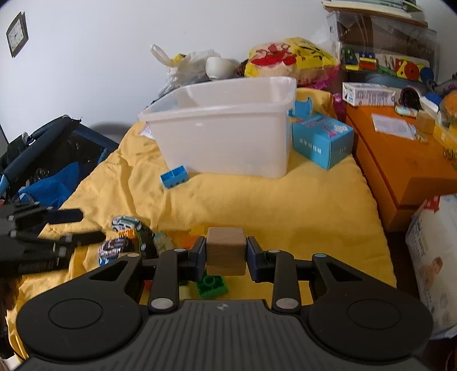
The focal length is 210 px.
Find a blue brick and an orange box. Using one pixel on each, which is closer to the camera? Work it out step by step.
Blue brick: pixel (174, 176), depth ≈ 37.7 cm
Orange box: pixel (400, 165), depth ≈ 19.8 cm
Comparison: 19.8 < 37.7
Closer to the camera: orange box
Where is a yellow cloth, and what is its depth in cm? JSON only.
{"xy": [286, 200], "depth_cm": 31.1}
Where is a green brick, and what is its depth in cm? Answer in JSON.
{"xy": [213, 285], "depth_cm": 21.1}
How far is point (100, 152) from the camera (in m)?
0.902
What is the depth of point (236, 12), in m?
0.535
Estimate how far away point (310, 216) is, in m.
0.274
